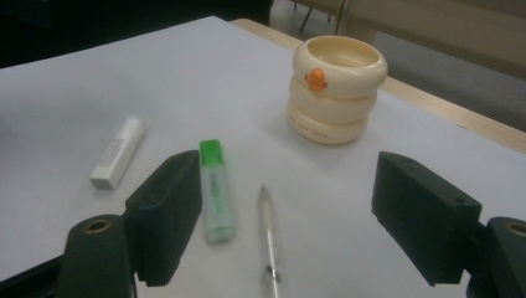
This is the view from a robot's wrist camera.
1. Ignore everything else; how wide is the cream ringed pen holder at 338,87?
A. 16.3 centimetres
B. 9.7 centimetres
B
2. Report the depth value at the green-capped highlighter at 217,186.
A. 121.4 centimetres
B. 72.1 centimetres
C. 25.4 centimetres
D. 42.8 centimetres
C
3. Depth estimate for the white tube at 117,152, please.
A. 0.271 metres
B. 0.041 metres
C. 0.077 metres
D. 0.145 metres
A
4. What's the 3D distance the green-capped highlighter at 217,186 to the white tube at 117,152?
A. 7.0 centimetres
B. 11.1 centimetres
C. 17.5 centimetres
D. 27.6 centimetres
B
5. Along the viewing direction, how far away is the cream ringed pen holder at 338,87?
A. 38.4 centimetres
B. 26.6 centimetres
B
